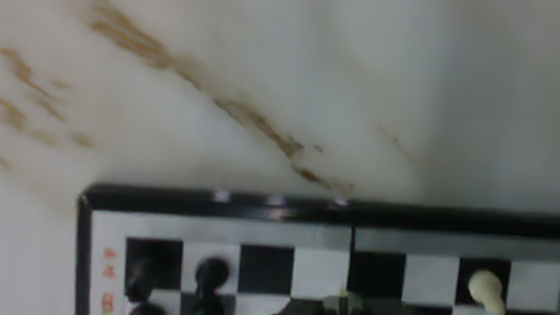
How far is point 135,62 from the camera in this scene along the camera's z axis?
274 millimetres

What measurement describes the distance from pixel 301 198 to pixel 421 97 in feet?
0.21

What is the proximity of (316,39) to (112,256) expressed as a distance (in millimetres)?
117

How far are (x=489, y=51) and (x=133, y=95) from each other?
5.64 inches

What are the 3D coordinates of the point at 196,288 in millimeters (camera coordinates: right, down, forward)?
(-32, 51, 275)

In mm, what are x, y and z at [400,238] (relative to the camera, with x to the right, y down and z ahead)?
(49, 33, 273)

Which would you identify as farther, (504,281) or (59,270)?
(59,270)

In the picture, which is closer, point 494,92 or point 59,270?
point 494,92

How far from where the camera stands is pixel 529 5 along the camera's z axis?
0.854 ft

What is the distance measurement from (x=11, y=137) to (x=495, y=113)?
0.637 feet

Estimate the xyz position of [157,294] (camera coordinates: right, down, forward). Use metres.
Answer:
(-0.048, 0.055, 0.284)

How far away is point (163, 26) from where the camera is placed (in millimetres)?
269

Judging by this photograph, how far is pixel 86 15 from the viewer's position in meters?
0.27

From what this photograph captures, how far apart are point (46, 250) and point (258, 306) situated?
91mm

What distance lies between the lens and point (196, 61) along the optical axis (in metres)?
0.27

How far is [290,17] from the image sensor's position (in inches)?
10.47

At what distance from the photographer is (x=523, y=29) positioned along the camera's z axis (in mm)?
263

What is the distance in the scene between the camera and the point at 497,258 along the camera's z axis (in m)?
0.27

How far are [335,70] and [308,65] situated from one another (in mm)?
11

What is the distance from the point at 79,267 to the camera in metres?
0.28
